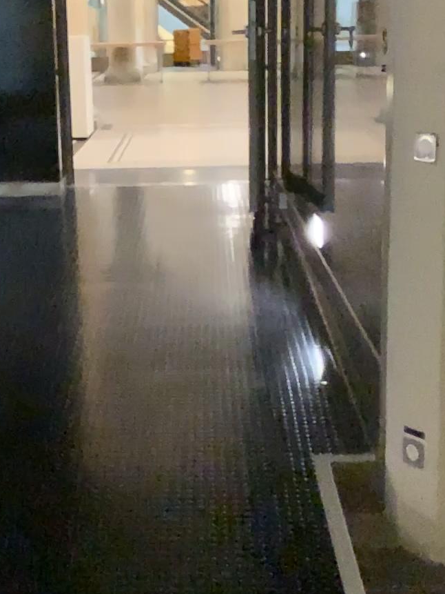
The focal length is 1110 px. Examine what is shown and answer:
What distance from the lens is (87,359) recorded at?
4.36 meters

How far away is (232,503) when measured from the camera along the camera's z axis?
328 centimetres

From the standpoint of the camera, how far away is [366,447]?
363 centimetres

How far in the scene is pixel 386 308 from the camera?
11.0 feet

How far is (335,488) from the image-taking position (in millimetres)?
3398

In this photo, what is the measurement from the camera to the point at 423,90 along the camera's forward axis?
3.06 meters

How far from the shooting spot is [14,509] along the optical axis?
3.23 m

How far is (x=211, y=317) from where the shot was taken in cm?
478

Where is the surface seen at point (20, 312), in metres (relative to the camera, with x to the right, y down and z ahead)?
(-0.90, 0.07, 4.89)

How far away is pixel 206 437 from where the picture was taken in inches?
146
